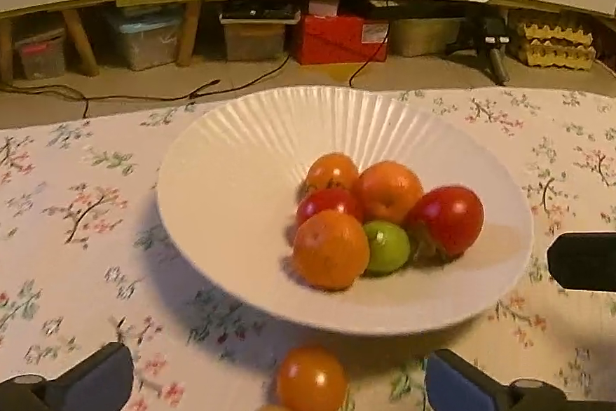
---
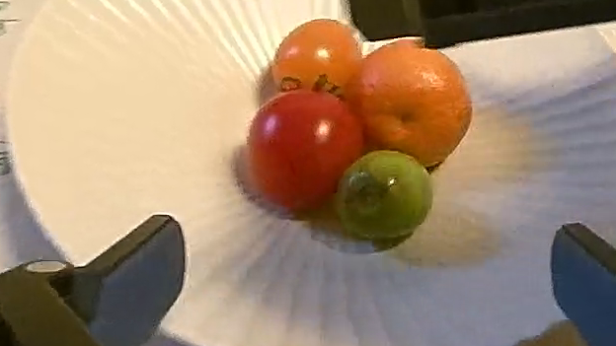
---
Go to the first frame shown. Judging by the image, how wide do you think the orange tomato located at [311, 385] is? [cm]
3.3 centimeters
